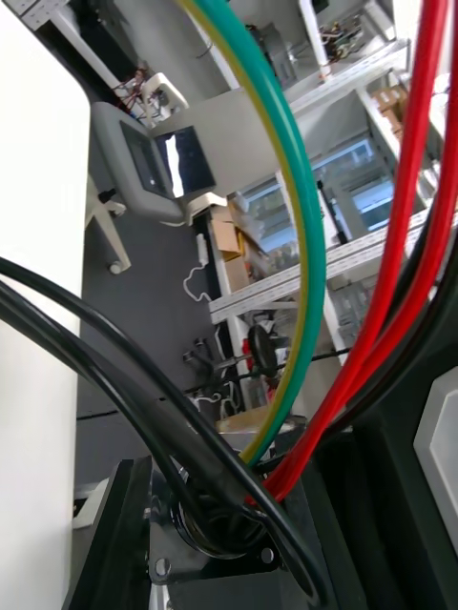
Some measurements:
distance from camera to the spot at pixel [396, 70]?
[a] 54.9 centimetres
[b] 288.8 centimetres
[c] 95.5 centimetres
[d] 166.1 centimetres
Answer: b
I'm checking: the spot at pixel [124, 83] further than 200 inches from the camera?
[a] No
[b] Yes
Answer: a
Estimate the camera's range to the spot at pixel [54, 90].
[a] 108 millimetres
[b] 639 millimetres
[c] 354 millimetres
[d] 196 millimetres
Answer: b
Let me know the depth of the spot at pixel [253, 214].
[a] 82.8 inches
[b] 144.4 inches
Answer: b
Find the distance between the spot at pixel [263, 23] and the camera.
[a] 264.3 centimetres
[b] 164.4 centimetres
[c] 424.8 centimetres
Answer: a
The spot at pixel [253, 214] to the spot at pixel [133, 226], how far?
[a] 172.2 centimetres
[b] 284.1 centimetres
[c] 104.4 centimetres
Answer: a
